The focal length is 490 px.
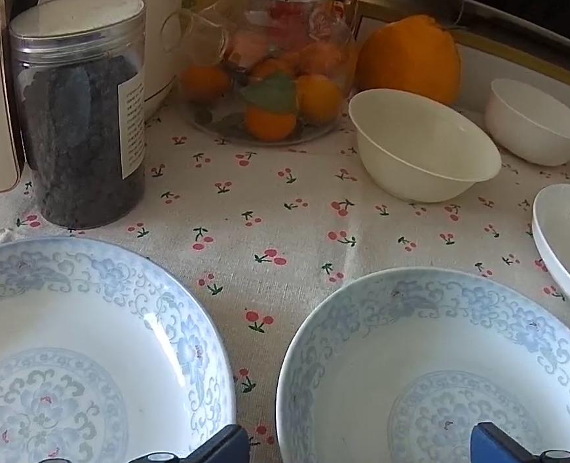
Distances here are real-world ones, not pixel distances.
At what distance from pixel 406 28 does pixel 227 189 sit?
220 millimetres

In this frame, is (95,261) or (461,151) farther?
(461,151)

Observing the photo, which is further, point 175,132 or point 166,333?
point 175,132

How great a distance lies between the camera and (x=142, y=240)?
0.873ft

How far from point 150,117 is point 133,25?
0.153 meters

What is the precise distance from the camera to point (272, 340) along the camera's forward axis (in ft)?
0.746

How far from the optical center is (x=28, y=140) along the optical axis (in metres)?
0.237

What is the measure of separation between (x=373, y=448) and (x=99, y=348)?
129 mm

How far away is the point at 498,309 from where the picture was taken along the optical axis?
237mm

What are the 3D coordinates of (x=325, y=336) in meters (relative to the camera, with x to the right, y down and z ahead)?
(0.018, 0.045, 0.208)

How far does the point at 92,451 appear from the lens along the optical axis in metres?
0.169

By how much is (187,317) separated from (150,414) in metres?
0.043

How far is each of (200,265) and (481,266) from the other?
0.175m

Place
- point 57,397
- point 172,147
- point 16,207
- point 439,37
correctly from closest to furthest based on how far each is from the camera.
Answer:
point 57,397 < point 16,207 < point 172,147 < point 439,37

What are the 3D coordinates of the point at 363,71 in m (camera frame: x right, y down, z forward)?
(0.067, -0.147, 0.424)

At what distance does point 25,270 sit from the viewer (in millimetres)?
217

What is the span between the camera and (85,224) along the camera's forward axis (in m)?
0.269

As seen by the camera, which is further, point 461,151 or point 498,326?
point 461,151

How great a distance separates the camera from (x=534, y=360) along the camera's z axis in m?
0.227

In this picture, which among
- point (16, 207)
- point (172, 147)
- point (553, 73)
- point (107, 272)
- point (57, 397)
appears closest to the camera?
point (57, 397)

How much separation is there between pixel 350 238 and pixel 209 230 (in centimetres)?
8.3

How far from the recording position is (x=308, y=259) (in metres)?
0.271

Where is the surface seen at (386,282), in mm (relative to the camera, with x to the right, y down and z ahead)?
(48, 24, 229)
